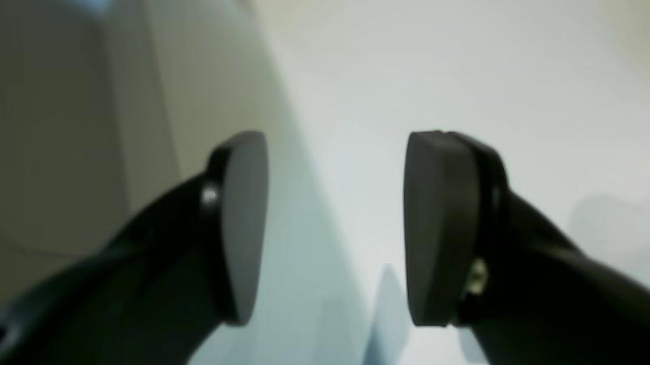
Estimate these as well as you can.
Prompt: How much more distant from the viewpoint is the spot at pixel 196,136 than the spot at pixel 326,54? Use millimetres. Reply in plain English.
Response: The offset in depth of the spot at pixel 196,136 relative to the spot at pixel 326,54 is 62mm.

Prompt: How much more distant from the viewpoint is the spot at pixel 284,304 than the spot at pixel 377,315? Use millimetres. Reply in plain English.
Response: The offset in depth of the spot at pixel 284,304 relative to the spot at pixel 377,315 is 38mm.

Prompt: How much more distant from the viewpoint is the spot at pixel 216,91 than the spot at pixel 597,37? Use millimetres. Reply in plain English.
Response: The offset in depth of the spot at pixel 216,91 relative to the spot at pixel 597,37 is 178mm.

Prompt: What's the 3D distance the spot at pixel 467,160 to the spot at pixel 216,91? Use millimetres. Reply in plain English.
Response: The 3D distance between the spot at pixel 467,160 and the spot at pixel 216,91 comes to 334mm.

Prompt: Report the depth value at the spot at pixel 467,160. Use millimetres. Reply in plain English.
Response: The spot at pixel 467,160 is at a depth of 84mm.

